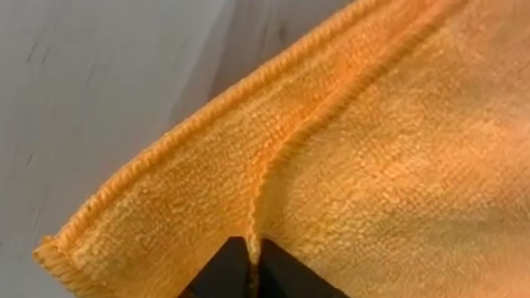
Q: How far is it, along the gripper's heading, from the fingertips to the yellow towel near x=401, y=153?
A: 10 millimetres.
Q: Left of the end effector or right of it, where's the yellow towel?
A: Right.
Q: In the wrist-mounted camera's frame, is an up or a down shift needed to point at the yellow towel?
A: Up.
